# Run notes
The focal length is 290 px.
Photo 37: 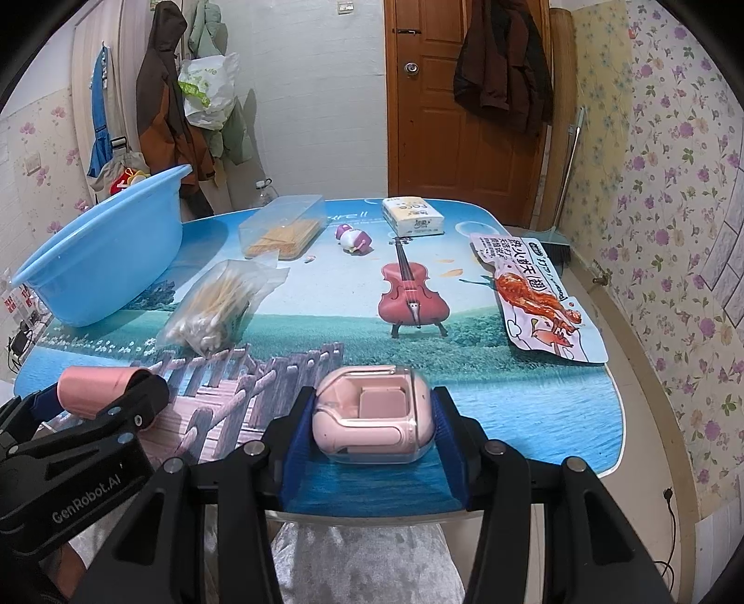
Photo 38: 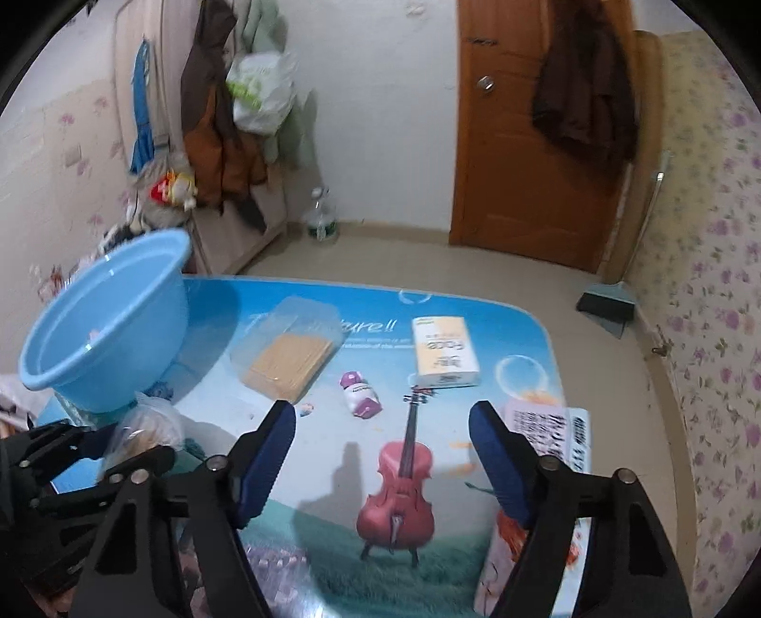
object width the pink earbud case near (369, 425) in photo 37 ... 44mm
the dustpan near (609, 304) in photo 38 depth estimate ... 1006mm
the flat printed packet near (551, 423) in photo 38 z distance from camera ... 178mm
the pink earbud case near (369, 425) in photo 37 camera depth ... 95mm
